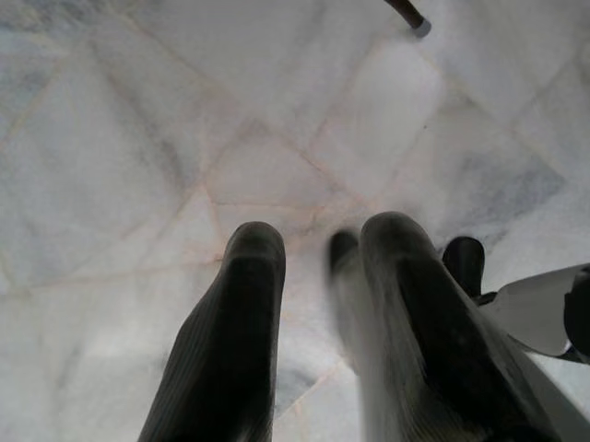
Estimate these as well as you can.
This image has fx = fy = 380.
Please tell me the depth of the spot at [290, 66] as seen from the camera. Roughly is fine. 25 in.
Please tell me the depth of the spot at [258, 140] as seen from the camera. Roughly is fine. 25 in.
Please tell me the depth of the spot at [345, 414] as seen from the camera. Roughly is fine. 26 in.
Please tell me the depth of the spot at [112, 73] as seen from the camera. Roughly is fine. 24 in.
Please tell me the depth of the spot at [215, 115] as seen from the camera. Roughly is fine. 25 in.
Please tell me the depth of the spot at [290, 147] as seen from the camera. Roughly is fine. 25 in.
